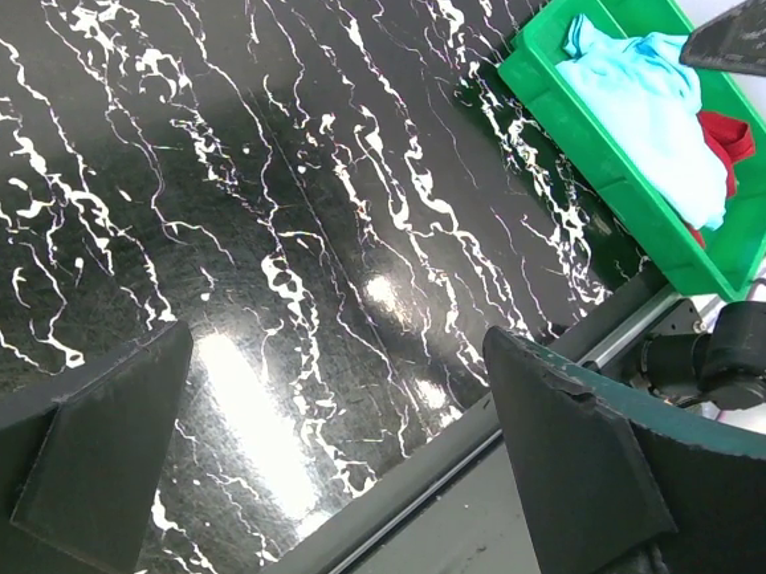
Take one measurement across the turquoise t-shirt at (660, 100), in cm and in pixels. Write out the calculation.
True span ≈ 26.4 cm
Endpoints: (600, 29), (735, 190)
Span in pixels = sqrt((735 - 600)^2 + (190 - 29)^2) = 210 px
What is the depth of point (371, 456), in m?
0.42
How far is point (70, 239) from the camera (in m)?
0.36
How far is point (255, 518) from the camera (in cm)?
37.6
